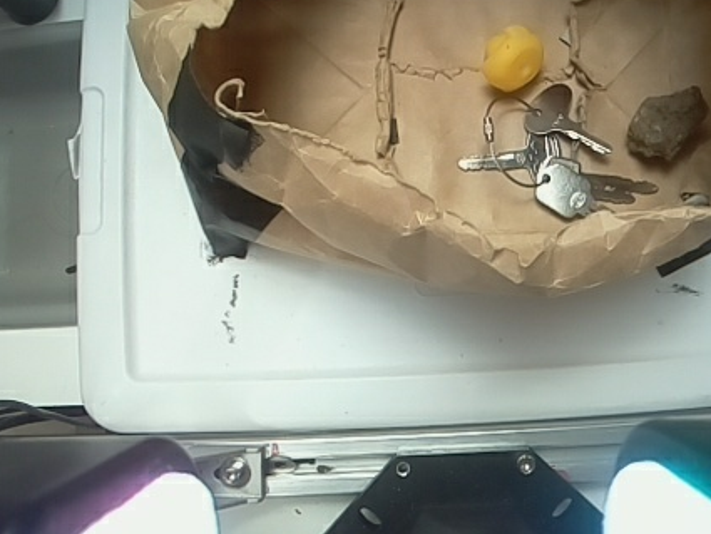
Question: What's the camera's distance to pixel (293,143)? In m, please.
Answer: 0.181

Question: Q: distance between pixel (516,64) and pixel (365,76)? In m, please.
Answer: 0.081

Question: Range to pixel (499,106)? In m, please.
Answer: 0.299

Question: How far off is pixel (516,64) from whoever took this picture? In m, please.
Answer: 0.276

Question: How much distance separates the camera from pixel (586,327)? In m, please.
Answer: 0.283

